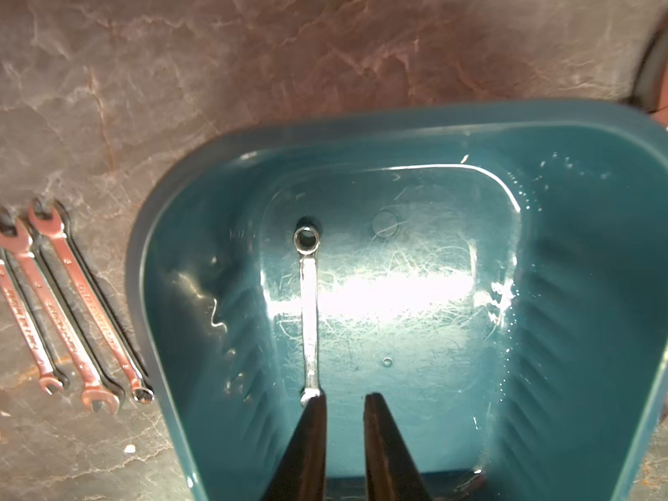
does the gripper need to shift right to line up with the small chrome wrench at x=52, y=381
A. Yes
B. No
B

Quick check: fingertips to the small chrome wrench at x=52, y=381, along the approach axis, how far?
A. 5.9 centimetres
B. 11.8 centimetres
A

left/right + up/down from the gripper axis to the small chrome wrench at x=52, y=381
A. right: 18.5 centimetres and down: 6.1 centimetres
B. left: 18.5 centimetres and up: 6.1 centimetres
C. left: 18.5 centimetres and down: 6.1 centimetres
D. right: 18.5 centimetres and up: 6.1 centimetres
C

